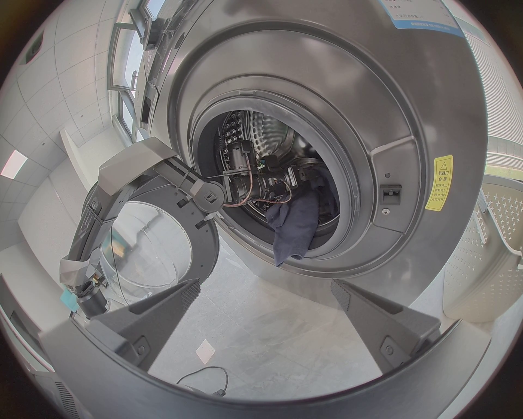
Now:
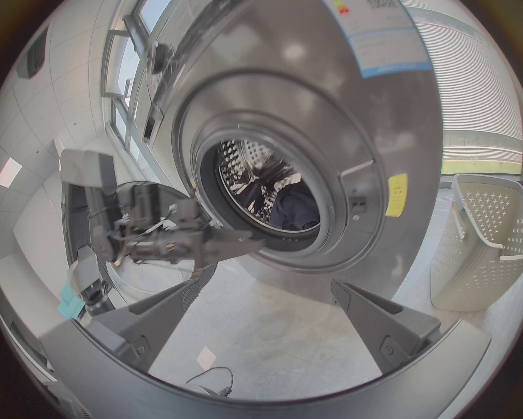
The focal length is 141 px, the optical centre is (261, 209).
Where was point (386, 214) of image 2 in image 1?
[426, 206]
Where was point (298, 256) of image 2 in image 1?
[308, 256]
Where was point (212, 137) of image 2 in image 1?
[213, 108]
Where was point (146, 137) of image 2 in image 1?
[144, 121]
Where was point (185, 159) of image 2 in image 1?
[184, 142]
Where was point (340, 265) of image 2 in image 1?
[356, 268]
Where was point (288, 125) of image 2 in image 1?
[306, 88]
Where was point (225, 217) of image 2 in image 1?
[226, 207]
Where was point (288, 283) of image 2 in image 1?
[292, 284]
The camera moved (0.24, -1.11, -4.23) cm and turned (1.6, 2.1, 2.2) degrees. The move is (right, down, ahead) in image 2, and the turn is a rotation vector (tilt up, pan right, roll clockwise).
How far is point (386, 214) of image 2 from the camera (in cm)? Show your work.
Same point in image 1: (426, 206)
Lens distortion: too large to triangulate
Estimated depth ~ 13.9 cm
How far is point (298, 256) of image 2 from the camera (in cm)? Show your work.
Same point in image 1: (308, 256)
Lens distortion: small
Corrected for the turn = (308, 256) rotated by (-1.6, -2.1, -2.2) degrees = (305, 258)
Parallax in x = 305 - 298 = 7 px, too small to triangulate
Estimated depth ~ 33.1 cm
